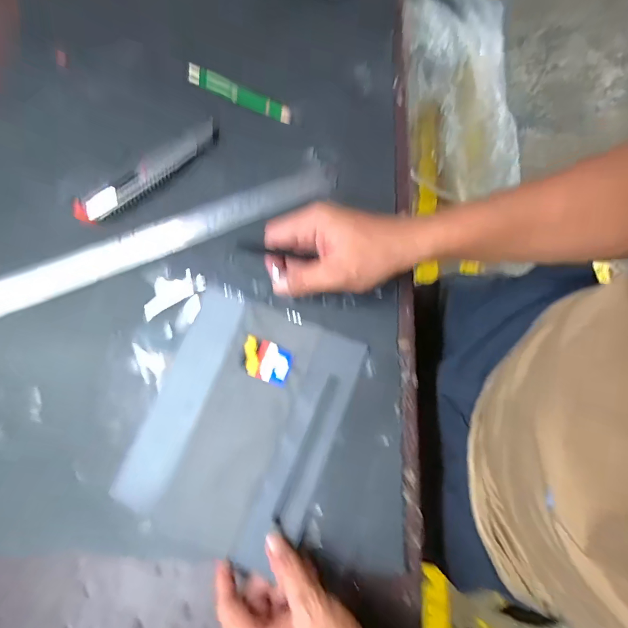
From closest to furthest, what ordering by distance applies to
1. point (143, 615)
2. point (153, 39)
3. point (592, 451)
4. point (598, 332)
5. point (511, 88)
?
1. point (592, 451)
2. point (598, 332)
3. point (143, 615)
4. point (153, 39)
5. point (511, 88)

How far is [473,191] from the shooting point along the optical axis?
1211 mm

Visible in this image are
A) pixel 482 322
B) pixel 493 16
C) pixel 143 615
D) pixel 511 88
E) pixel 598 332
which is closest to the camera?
pixel 598 332

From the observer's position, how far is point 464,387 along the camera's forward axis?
0.429 m

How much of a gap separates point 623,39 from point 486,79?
0.663 metres

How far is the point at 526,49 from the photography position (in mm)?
1420

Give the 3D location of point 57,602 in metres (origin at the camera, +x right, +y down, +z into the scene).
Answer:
(-0.225, 0.253, 0.337)

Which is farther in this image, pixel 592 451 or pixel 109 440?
pixel 109 440

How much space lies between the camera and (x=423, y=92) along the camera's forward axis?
3.807ft

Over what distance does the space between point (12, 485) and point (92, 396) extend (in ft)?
0.322

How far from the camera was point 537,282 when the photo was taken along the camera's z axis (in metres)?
0.444

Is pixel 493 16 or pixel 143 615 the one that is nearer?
pixel 143 615

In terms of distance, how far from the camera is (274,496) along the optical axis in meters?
0.344

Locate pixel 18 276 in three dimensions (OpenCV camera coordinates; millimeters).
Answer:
(-325, -41, 423)

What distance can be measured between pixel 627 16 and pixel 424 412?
176.7 centimetres

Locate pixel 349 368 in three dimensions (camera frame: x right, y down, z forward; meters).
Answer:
(0.034, 0.053, 0.374)

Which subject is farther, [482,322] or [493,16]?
[493,16]

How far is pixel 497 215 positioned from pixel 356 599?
0.345 metres

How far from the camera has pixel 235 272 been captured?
39.6 cm

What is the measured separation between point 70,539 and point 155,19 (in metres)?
0.627

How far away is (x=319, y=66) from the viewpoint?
19.71 inches

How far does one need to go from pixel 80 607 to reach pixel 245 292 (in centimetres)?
31.4

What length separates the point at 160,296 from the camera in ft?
1.314
